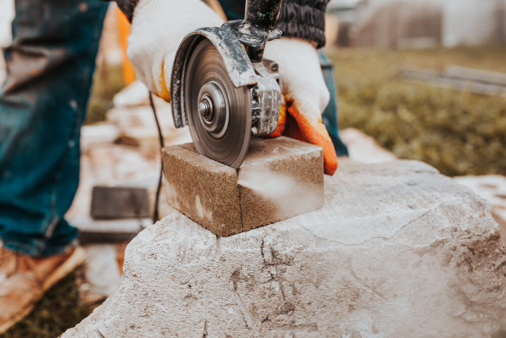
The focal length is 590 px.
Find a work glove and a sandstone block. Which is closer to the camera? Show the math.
Work glove: pixel (302, 95), depth ≈ 60.9 cm
Sandstone block: pixel (245, 187), depth ≈ 54.6 cm
Comparison: 54.6 < 60.9
Answer: sandstone block
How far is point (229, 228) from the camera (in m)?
0.555
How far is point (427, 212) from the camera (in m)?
0.584
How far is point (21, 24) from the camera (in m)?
0.752
